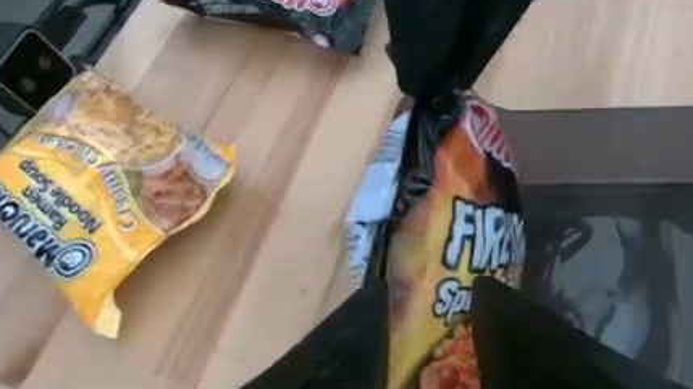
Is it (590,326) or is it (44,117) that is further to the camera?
(44,117)

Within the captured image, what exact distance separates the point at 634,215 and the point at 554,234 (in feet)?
0.134

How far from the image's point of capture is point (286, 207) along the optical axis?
29.5cm

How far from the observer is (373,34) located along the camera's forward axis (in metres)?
0.345

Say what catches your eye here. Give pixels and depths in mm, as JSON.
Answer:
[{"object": "dark grey tray", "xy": [666, 238], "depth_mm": 242}]

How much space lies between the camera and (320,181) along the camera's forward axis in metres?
0.298

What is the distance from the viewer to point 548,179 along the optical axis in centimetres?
27.0

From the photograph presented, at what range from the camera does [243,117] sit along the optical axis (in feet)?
1.092

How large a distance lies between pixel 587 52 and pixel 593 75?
0.69 inches

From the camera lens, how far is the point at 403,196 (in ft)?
0.431

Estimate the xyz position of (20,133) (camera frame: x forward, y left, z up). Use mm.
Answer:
(318, 192, 36)

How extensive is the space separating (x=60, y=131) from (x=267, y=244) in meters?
0.139

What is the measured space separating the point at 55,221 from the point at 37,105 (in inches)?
4.15

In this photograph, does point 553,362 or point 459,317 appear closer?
point 553,362

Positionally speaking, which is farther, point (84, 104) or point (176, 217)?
point (84, 104)

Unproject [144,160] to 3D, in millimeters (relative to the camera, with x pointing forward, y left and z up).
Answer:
(294, 111, 19)

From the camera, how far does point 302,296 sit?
26.8cm

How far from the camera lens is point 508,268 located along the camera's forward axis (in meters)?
0.148
